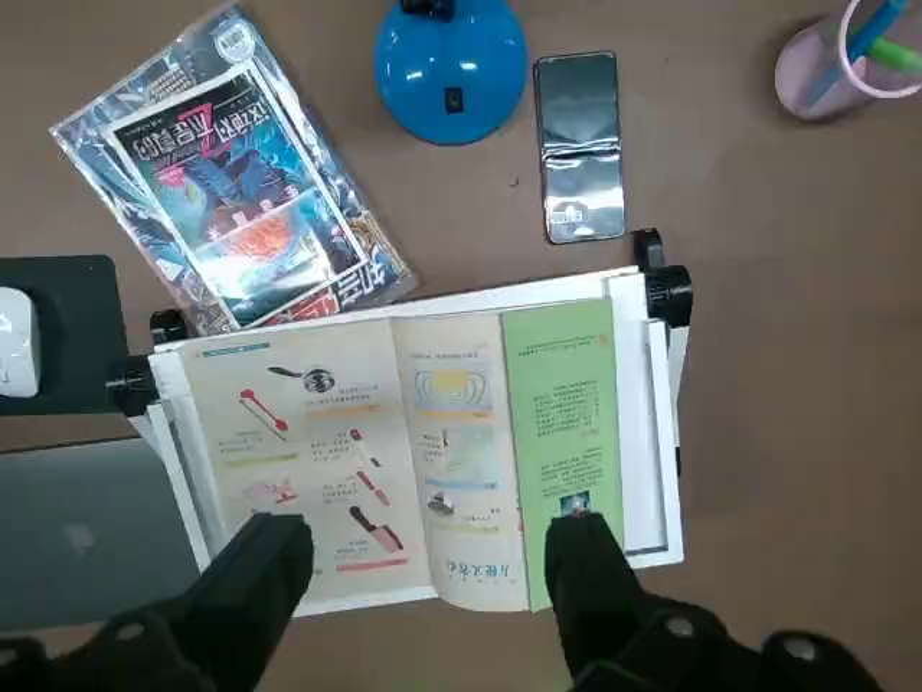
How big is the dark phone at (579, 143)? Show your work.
Physical size ≈ 16.6 cm
Opposite edges: (574, 55), (586, 239)
Size in pixels = √((586 − 574)² + (239 − 55)²) = 184 px
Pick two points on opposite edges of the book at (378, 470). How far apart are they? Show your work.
Physical size ≈ 33.5 cm
Opposite edges: (211, 486), (617, 449)
Size in pixels = √((617 − 211)² + (486 − 449)²) = 408 px
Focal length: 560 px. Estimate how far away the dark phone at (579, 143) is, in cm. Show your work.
Distance from the camera = focal length × physical size / size in pixels = 560 × 16.6 / 184 = 50.5 cm
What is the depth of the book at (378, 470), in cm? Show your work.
Distance from the camera = focal length × physical size / size in pixels = 560 × 33.5 / 408 = 46.0 cm
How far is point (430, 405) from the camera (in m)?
0.42
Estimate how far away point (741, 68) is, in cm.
50.9
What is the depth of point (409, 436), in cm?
45.0
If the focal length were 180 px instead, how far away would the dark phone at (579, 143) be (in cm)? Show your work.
Distance from the camera = focal length × physical size / size in pixels = 180 × 16.6 / 184 = 16.2 cm
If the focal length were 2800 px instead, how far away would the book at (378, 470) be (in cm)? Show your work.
Distance from the camera = focal length × physical size / size in pixels = 2800 × 33.5 / 408 = 229.9 cm
